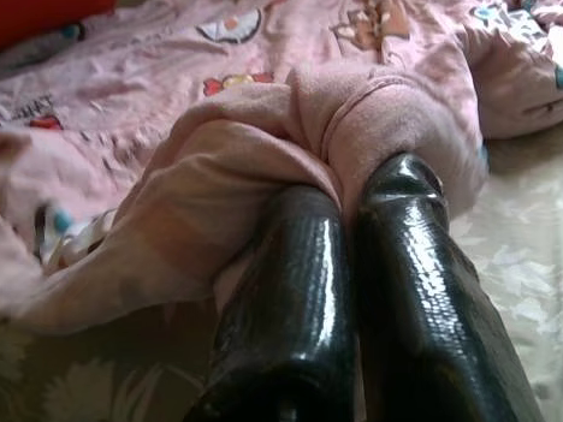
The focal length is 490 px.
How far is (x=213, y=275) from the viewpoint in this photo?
0.366 feet

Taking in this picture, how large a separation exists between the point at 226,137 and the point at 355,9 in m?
0.99

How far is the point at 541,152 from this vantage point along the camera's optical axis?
610mm

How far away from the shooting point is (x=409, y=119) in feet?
0.31

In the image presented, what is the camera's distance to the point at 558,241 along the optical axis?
491mm

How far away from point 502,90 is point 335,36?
38.3cm

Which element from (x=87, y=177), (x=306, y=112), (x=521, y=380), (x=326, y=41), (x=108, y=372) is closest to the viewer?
(x=521, y=380)

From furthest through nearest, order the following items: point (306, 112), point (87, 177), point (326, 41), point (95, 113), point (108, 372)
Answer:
point (326, 41) > point (95, 113) > point (87, 177) > point (108, 372) > point (306, 112)

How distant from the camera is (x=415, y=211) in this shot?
2.72 inches

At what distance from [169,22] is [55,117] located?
332mm

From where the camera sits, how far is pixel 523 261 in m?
0.47

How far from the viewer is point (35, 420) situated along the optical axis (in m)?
0.49

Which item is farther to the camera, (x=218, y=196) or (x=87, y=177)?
(x=87, y=177)

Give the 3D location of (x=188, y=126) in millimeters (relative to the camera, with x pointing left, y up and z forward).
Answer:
(21, 19, 108)

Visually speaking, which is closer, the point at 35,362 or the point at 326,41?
the point at 35,362

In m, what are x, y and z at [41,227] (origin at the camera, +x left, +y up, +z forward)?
(0.214, -0.014, 0.449)

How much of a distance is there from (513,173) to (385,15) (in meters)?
0.47

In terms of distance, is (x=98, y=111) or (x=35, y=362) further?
(x=98, y=111)

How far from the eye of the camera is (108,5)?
0.93 meters

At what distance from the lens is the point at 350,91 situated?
0.318 ft

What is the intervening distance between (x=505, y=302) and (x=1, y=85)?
735mm

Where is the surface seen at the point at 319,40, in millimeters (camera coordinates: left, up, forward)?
(-69, 313, 859)

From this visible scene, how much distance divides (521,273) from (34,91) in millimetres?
693
